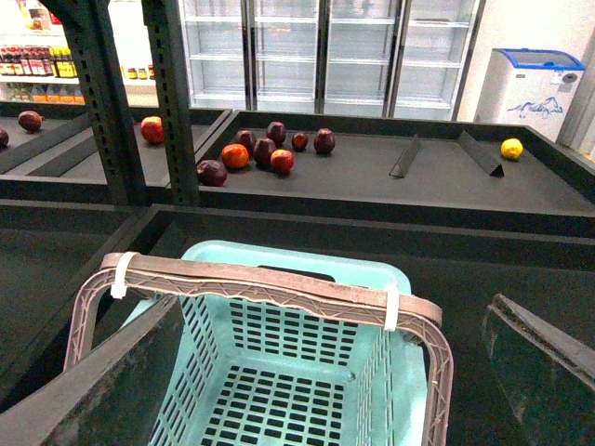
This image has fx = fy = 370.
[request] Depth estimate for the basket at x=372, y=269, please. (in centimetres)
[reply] 48.6 centimetres
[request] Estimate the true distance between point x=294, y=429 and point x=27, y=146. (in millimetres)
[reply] 1352 millimetres
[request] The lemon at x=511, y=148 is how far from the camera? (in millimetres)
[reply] 1284 millimetres
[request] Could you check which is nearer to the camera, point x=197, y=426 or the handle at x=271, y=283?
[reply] the handle at x=271, y=283
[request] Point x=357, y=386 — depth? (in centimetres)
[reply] 52.3 centimetres
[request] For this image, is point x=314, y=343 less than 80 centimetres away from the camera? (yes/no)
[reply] yes
